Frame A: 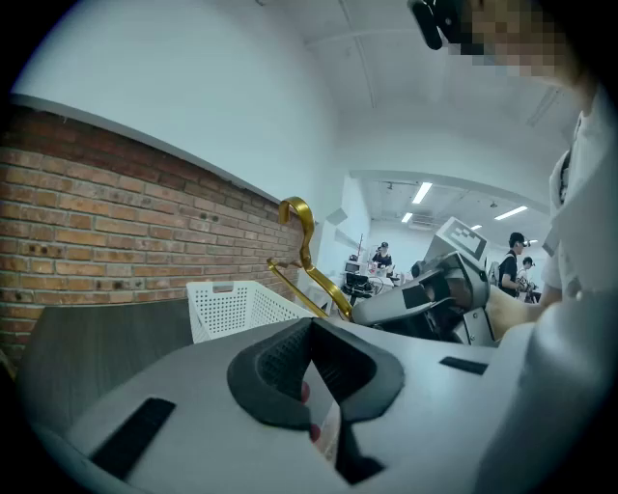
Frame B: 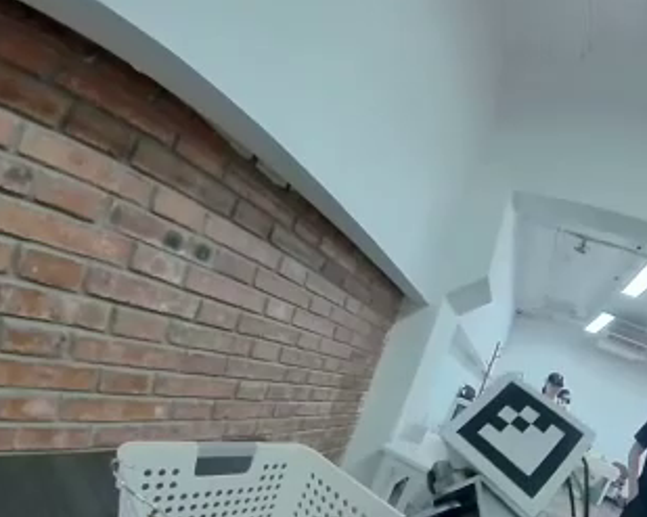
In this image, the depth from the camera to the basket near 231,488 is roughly 0.30 m.
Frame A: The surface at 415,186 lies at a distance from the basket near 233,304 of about 4.33 m.
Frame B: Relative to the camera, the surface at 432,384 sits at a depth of 1.59 m.
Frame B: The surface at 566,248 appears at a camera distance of 3.36 m.
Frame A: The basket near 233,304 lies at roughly 0.49 m from the camera.
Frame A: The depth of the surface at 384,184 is 3.42 m.
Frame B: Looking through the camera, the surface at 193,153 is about 0.63 m away.
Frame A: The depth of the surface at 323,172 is 1.53 m.
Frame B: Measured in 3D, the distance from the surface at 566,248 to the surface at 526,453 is 4.28 m.
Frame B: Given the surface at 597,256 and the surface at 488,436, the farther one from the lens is the surface at 597,256.
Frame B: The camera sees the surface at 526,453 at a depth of 0.12 m.
